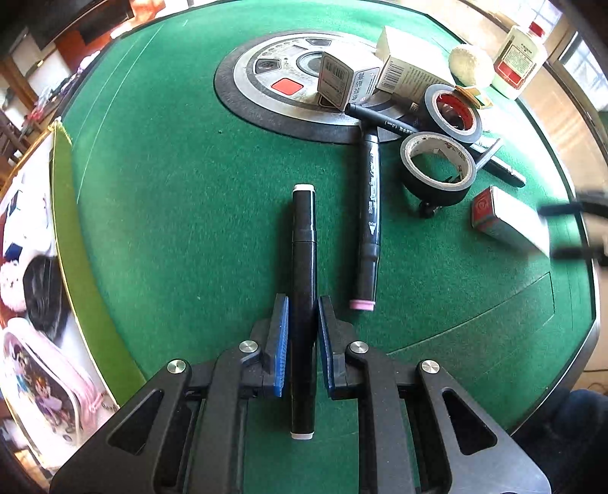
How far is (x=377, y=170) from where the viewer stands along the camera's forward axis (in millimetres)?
143

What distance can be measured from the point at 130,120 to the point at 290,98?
0.543 ft

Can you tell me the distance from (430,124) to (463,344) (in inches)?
6.54

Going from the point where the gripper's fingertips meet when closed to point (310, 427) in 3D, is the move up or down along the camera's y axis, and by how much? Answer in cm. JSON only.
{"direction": "down", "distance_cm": 6.0}

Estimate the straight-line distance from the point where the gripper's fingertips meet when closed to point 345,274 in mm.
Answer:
33

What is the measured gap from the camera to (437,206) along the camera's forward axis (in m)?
0.140

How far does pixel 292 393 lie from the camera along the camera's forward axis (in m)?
0.104

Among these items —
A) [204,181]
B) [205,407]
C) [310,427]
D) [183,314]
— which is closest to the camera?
[205,407]

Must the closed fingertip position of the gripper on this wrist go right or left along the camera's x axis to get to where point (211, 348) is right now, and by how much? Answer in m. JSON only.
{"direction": "left", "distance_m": 0.051}

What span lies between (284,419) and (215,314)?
0.245ft

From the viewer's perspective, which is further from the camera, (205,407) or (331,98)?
(331,98)

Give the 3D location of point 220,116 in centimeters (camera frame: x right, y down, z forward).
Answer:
(-6.6, -10.9, 16.3)

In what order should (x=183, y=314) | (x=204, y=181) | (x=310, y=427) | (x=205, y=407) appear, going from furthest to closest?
1. (x=204, y=181)
2. (x=183, y=314)
3. (x=310, y=427)
4. (x=205, y=407)

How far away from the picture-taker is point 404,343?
0.409ft

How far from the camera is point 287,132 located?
15.9 centimetres

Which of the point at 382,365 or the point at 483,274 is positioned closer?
the point at 382,365

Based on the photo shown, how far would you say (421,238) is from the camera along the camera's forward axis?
5.61 inches

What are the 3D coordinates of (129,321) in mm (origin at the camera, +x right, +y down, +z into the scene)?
(-114, 48, 119)

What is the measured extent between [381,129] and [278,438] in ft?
0.756

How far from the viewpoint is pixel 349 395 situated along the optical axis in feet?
0.214

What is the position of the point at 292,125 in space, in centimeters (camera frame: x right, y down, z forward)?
(-0.6, -9.4, 16.1)

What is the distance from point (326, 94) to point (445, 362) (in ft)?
0.724

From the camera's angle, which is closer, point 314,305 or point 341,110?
point 314,305

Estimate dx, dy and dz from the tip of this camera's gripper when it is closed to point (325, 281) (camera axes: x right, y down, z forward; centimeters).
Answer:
(1.4, -1.6, 0.2)

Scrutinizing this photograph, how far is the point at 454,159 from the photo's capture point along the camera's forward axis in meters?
0.139

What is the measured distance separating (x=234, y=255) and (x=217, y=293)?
0.024m

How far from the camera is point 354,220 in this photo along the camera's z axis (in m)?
0.143
